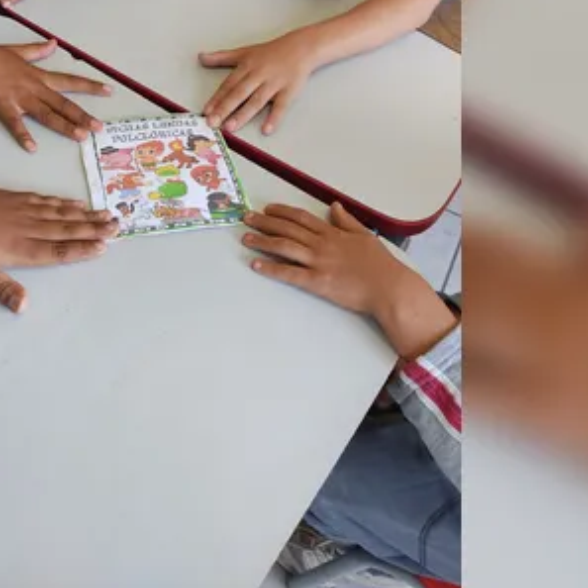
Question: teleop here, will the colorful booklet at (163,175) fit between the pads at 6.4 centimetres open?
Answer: No.

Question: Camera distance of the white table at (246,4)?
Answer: 122.2 centimetres.

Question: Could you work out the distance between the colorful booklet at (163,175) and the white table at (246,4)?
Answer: 27.0 centimetres.

